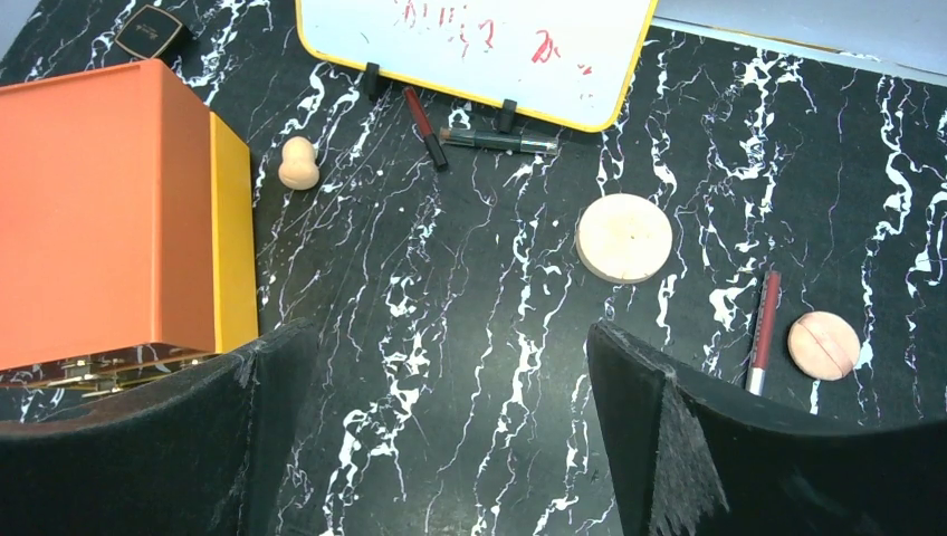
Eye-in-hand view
The way the peach disc at 623,237 must go, vertically in the frame, to land at the whiteboard at 480,46 is up.
Moving the peach disc at 623,237 over to the whiteboard at 480,46 requires a horizontal shift in the frame to the left.
